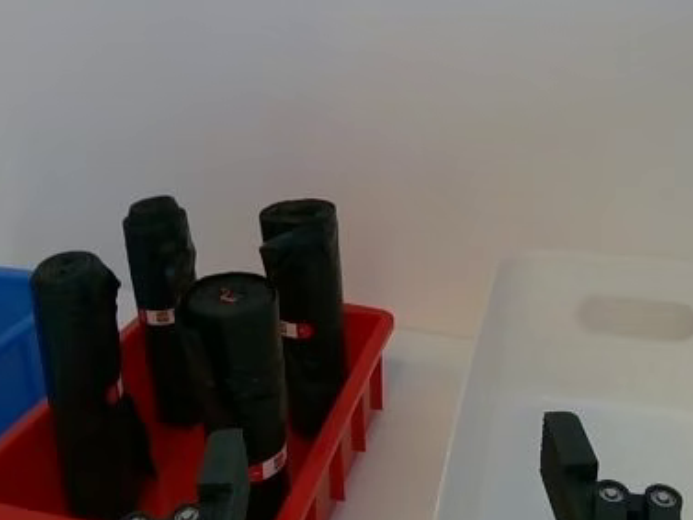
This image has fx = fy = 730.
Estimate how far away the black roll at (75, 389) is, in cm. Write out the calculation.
Physical size ≈ 3.7 cm
Edges: (48, 395), (120, 382)
Apparent size = √((120 − 48)² + (395 − 382)²) = 73 px
Distance from the camera = focal length × physical size / apparent size = 730 × 3.7 / 73 = 37.0 cm
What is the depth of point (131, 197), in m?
0.655
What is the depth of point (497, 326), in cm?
47.3
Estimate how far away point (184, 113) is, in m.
0.608
